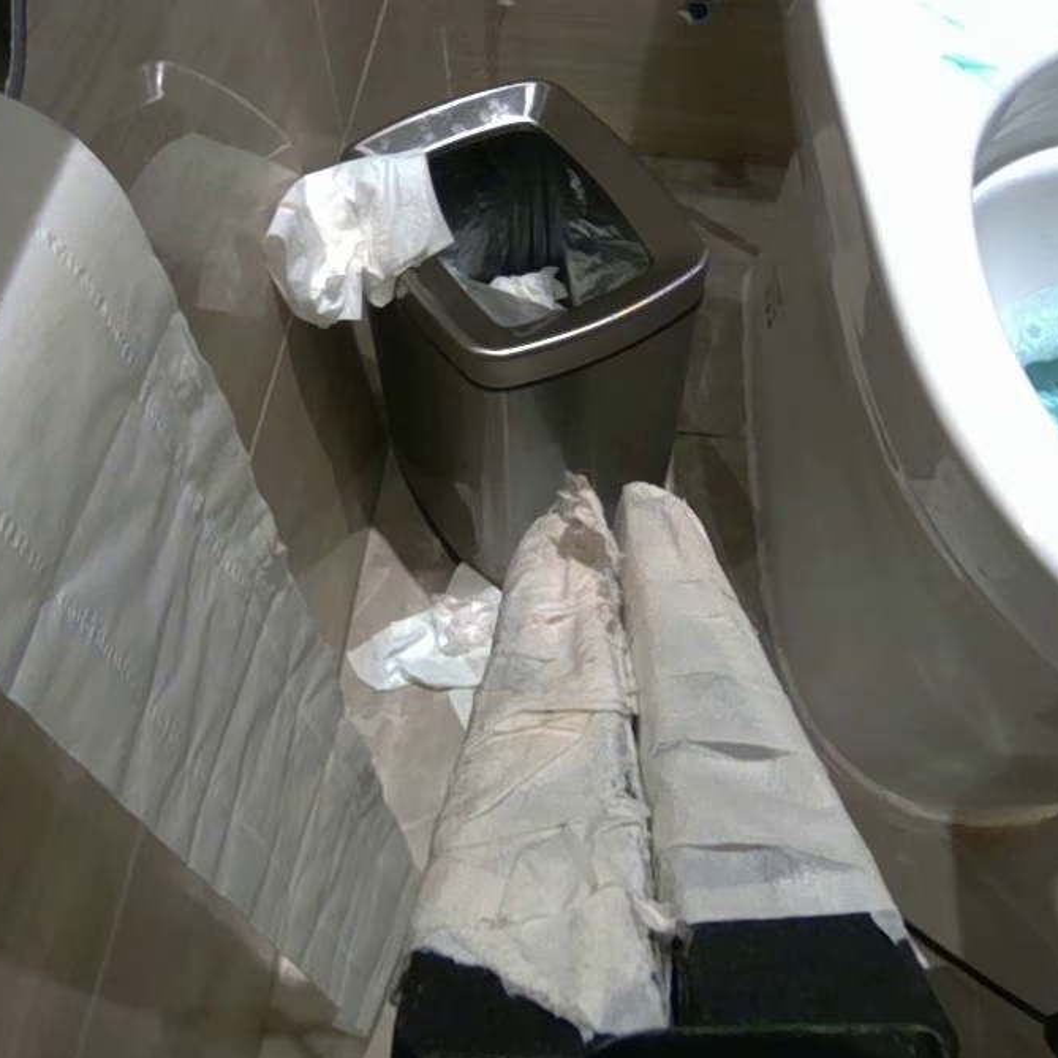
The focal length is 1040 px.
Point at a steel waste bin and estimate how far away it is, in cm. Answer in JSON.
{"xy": [532, 342], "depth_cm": 59.6}
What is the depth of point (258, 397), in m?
0.603
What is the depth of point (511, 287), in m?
0.783
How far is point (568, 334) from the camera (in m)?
0.595
